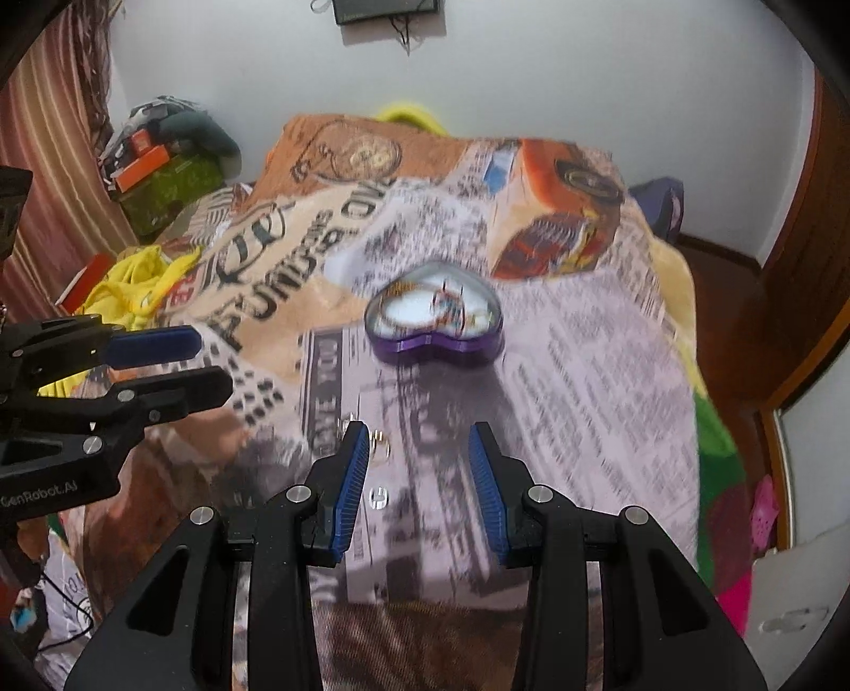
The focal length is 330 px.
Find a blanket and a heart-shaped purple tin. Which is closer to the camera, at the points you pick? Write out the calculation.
Blanket: pixel (594, 389), depth: about 20.2 cm
Heart-shaped purple tin: pixel (438, 310), depth: about 24.2 cm
Compare the depths: 20.2 < 24.2
Closer: blanket
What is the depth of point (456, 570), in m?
0.134
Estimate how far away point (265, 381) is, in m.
0.225
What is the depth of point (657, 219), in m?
0.934
